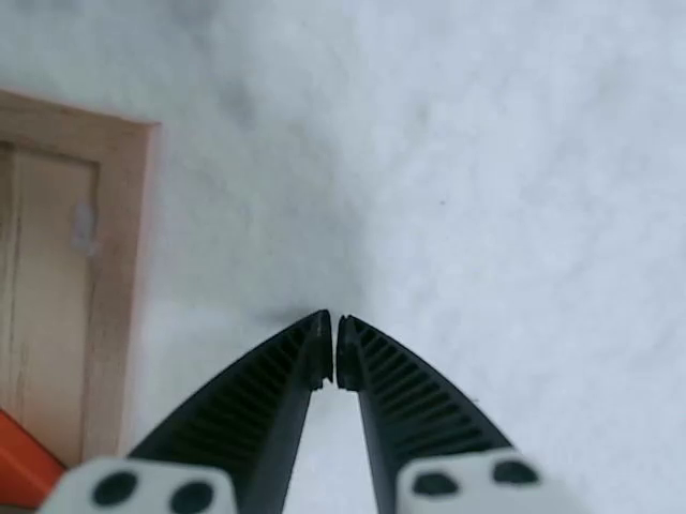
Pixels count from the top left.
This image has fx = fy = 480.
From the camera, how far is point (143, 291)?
0.120 meters
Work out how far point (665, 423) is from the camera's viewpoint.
0.132 meters
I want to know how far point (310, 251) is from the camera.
0.116 meters
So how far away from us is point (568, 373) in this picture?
0.127 meters
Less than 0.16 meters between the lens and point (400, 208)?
yep
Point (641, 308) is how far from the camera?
0.121 meters
